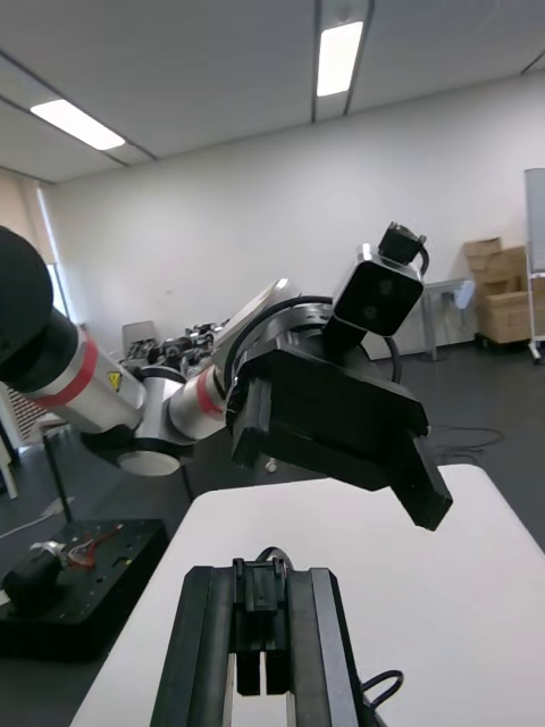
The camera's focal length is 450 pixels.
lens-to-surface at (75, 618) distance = 1.6 m
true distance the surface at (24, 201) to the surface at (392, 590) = 5.3 m
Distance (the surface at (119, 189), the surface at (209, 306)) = 1.6 m
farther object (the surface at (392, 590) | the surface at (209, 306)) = the surface at (209, 306)
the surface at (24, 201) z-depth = 4.7 m
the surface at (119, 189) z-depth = 4.9 m
